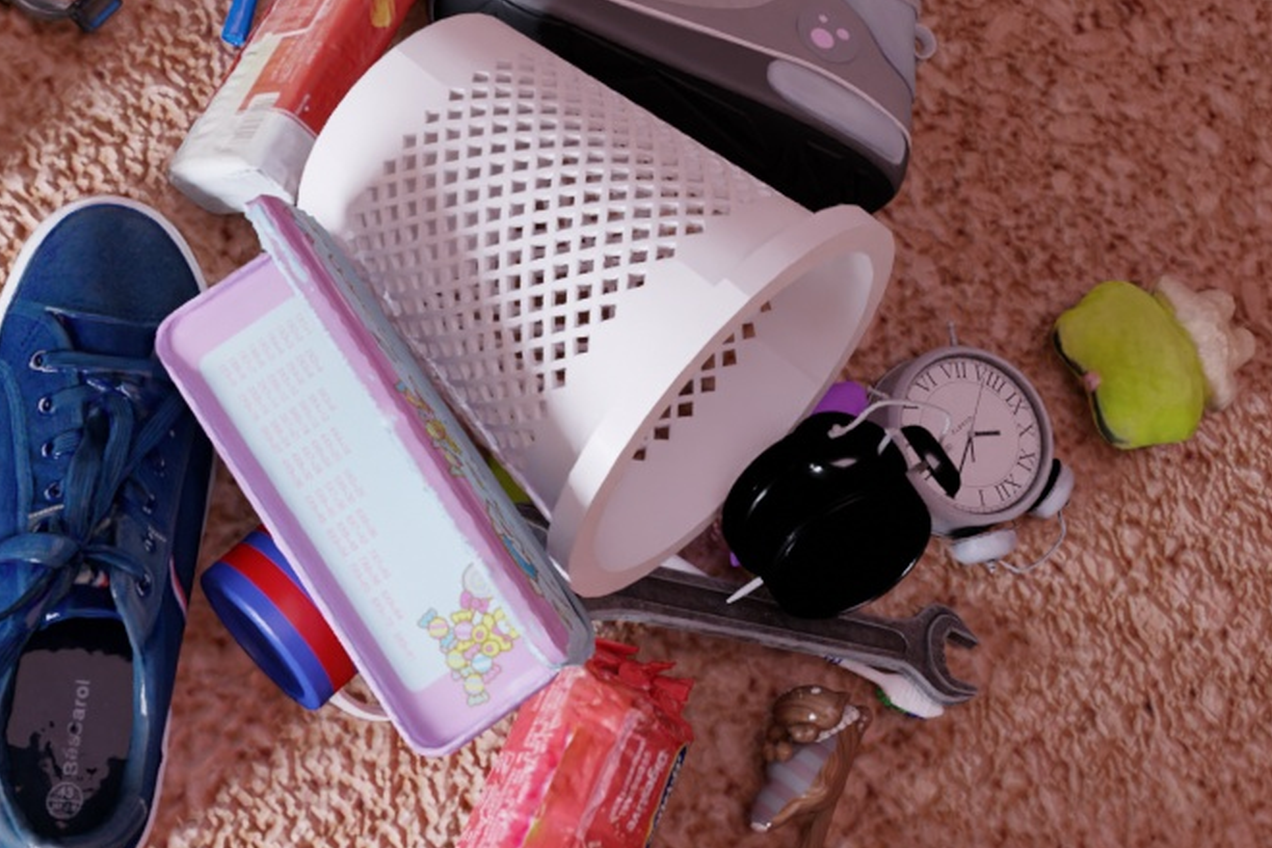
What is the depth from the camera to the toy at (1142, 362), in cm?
93.6
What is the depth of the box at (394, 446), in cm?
67.6
